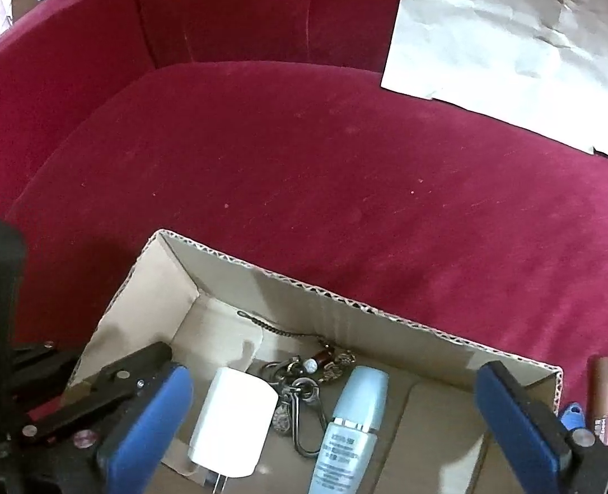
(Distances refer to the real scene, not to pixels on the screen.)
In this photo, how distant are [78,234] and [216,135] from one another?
0.16 metres

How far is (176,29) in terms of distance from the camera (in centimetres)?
42.1

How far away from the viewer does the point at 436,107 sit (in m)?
0.31

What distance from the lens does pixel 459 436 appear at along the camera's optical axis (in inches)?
6.27

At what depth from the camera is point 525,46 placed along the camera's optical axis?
0.27 meters

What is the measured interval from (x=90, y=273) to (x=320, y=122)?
24.6 cm

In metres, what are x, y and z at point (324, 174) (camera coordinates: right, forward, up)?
(0.016, 0.275, 0.059)

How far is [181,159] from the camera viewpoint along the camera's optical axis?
307 millimetres

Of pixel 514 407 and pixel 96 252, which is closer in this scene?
pixel 514 407

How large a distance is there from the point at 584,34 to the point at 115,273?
0.51 meters

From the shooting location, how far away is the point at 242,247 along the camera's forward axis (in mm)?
245

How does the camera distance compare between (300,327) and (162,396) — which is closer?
(162,396)

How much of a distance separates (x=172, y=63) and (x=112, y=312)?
1.545 ft

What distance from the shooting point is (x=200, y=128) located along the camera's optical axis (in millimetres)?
331

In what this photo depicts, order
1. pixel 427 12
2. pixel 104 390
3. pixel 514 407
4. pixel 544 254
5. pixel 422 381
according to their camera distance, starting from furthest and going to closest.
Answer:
1. pixel 427 12
2. pixel 544 254
3. pixel 422 381
4. pixel 104 390
5. pixel 514 407

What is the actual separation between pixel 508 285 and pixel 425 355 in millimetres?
101

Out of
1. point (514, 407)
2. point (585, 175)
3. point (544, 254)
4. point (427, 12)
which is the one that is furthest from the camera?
point (427, 12)

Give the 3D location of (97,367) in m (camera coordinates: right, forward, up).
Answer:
(-0.109, 0.149, -0.060)

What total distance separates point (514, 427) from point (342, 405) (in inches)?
4.01

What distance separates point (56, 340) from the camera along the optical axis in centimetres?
21.6

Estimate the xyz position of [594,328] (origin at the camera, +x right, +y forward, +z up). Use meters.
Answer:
(0.208, 0.178, -0.057)

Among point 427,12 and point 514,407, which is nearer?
point 514,407

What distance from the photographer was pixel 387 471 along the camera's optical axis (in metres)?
0.15
